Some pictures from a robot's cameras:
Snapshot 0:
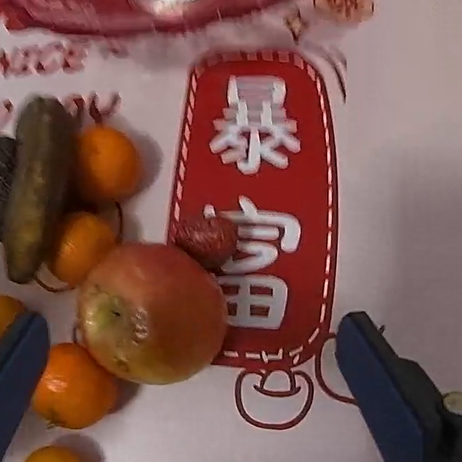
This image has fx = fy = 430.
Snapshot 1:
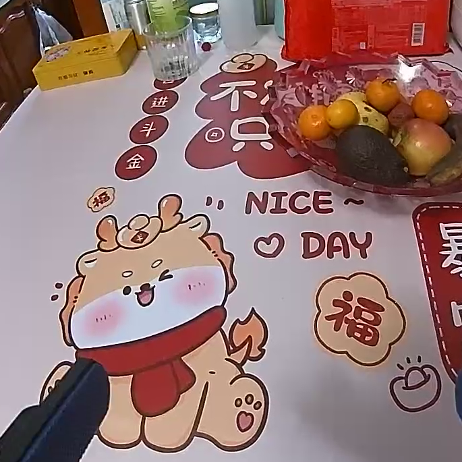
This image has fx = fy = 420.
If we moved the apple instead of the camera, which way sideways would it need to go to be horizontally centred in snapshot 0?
right
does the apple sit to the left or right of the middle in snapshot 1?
right
